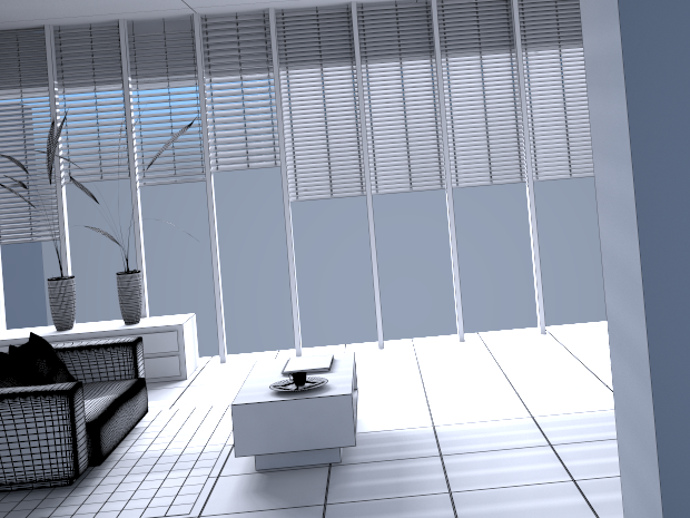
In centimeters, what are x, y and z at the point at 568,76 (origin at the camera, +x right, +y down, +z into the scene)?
(201, -163, 860)

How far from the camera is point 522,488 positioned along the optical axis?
483 cm

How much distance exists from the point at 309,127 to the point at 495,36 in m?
1.85

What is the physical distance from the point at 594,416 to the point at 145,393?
2.93 meters

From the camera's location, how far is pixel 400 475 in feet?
17.1

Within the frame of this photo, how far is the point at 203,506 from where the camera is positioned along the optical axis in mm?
5064

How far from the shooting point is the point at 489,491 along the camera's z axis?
4831mm

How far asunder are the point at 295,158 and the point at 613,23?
6735 millimetres

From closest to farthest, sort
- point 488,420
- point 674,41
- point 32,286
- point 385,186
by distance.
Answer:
point 674,41, point 488,420, point 385,186, point 32,286

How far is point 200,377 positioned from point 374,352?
1.47 meters

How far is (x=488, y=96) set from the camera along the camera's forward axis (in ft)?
28.3

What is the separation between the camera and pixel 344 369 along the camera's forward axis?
607 centimetres

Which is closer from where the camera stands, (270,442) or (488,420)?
(270,442)

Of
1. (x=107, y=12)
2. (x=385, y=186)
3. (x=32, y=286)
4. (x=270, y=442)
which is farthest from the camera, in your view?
(x=32, y=286)

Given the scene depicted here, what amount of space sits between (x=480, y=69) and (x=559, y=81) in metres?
0.72

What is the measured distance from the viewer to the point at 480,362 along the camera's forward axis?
306 inches

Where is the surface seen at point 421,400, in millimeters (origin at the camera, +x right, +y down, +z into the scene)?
(518, 942, 6747)

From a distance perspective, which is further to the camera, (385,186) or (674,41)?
(385,186)

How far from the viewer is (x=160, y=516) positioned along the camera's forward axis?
16.3 feet

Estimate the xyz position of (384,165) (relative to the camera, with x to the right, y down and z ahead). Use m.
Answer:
(0.35, -0.83, 8.69)

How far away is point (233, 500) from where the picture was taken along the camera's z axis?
16.7 feet

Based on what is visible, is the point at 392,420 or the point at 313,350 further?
the point at 313,350

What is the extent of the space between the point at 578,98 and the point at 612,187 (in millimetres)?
6667
